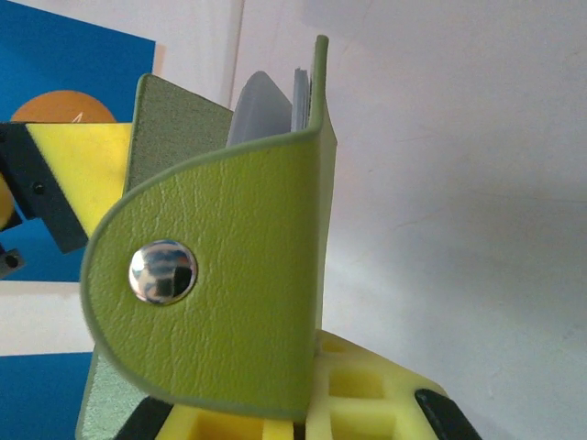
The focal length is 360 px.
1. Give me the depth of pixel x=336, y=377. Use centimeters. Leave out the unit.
7
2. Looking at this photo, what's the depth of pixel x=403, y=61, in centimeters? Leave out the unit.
21
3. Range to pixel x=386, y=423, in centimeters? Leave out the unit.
6
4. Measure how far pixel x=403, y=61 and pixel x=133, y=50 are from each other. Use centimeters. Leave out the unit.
53
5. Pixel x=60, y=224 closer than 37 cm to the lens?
yep
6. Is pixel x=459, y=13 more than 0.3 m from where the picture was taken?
nope
